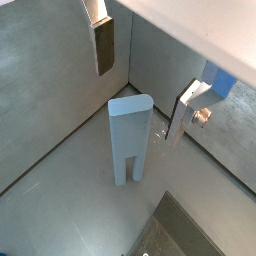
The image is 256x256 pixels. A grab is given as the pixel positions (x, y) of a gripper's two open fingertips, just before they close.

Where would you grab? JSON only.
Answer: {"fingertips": [[104, 110], [158, 143]]}

